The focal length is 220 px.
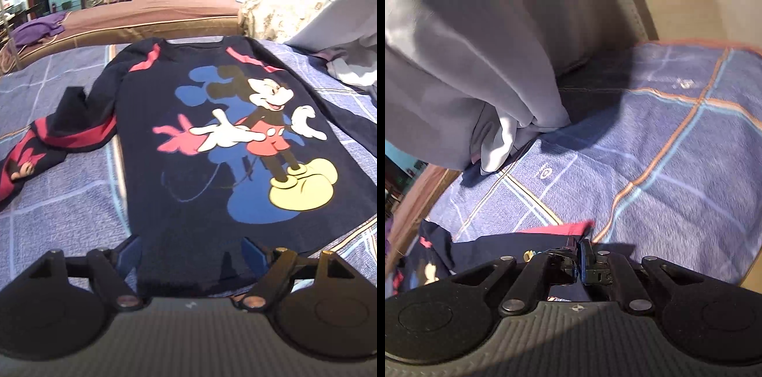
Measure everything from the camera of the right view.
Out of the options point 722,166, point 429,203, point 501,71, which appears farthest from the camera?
point 429,203

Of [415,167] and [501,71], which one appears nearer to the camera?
[501,71]

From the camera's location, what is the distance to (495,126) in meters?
0.502

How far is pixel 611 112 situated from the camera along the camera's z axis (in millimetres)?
393

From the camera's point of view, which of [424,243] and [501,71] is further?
[424,243]

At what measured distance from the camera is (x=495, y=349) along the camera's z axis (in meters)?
0.039

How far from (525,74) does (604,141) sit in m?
0.172

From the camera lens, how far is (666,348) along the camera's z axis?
3.8 centimetres

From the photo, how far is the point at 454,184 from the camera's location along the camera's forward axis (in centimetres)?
61.0

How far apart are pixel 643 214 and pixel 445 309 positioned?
222 mm

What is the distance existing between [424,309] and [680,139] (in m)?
0.308

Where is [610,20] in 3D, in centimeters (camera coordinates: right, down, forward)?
(12.2, -56.6, 56.0)

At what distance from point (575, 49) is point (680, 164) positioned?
540 mm

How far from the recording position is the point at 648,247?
0.210 m

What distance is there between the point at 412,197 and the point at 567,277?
1.395 metres

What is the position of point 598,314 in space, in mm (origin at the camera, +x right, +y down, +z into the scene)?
(7, 36, 53)

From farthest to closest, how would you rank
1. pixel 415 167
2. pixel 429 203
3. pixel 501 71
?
pixel 415 167
pixel 429 203
pixel 501 71

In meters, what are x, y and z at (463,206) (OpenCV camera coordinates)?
(-0.286, 0.046, 0.510)

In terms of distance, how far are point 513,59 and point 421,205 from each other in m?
1.051

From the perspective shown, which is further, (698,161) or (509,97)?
(509,97)

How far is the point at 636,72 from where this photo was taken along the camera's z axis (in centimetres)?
43.8

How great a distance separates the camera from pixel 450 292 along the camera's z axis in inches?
2.23

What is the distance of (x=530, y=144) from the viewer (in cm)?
49.4
